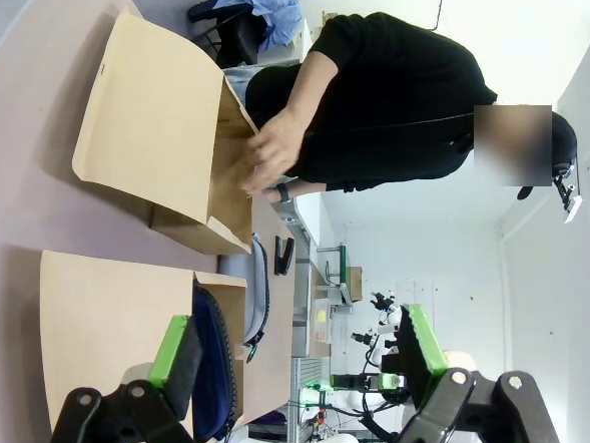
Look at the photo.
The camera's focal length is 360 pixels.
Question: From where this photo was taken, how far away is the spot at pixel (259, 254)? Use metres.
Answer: 0.72m.

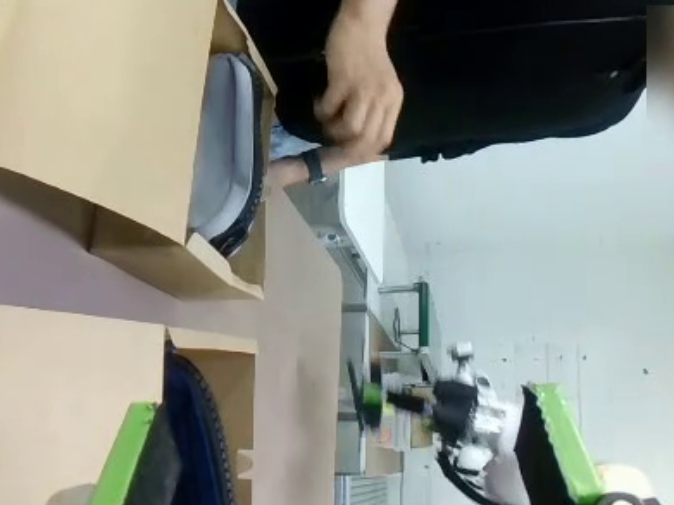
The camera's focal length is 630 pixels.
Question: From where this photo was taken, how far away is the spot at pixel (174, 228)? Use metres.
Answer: 0.43m.

